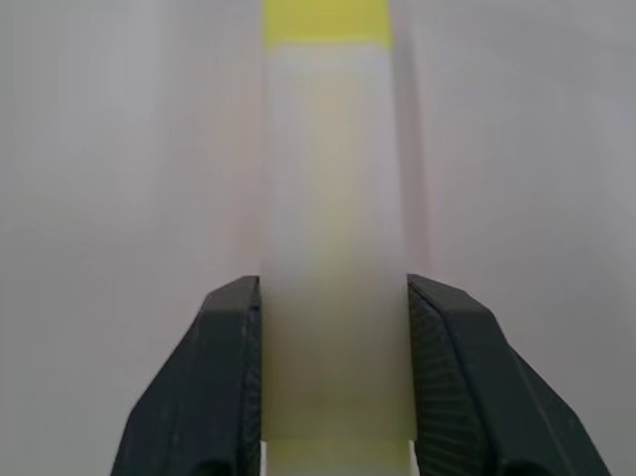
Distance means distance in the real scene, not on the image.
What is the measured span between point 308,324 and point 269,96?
0.131 feet

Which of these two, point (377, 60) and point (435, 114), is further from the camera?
point (435, 114)

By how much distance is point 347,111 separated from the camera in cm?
9.5

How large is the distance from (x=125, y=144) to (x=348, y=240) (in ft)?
0.247

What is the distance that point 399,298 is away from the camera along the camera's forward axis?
8.5 cm

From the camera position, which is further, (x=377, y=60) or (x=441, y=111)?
(x=441, y=111)

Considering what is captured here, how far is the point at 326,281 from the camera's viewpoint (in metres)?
0.085

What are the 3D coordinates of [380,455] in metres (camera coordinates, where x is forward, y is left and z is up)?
(0.079, -0.009, -0.031)

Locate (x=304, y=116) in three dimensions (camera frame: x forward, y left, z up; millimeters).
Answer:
(93, 2, 20)

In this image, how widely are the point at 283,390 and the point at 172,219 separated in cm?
6.3

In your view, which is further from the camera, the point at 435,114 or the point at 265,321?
the point at 435,114

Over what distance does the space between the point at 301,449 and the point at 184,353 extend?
2.5cm

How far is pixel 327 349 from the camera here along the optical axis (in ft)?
0.270

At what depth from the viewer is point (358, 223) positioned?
89mm

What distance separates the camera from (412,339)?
0.083m

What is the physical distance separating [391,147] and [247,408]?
5.1 centimetres

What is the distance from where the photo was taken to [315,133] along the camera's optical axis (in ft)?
0.304

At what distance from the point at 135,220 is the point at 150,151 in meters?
0.020

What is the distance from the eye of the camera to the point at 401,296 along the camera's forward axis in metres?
0.086

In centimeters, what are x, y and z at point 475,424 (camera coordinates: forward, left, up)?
(6.2, -1.8, -2.1)

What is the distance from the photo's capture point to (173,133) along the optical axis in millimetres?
139
